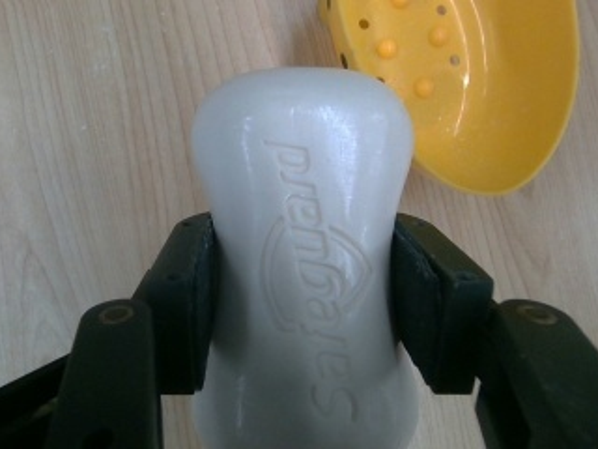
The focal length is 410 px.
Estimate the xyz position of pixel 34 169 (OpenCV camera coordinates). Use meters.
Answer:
(-0.115, -0.024, 0.168)

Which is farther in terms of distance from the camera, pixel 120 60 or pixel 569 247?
pixel 569 247

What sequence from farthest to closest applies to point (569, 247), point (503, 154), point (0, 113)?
point (569, 247) > point (0, 113) > point (503, 154)

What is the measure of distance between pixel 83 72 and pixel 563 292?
0.238 metres

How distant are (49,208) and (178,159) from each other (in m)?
0.060

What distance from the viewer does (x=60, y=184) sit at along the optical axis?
0.169 m

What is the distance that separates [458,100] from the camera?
0.162m

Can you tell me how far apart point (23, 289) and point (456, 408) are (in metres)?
0.198

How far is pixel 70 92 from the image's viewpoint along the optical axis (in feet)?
0.558

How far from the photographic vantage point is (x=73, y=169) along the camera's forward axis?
0.556 ft

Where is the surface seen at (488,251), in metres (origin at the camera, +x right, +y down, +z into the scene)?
(0.086, 0.012, 0.191)

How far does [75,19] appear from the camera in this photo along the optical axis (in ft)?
0.562

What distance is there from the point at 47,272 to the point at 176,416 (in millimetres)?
84

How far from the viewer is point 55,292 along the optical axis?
16.7 centimetres

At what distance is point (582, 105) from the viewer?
19.8 centimetres

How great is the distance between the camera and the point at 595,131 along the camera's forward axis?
19.9 cm

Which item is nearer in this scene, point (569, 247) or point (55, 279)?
point (55, 279)

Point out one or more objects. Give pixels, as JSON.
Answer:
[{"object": "embossed logo", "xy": [303, 272]}]
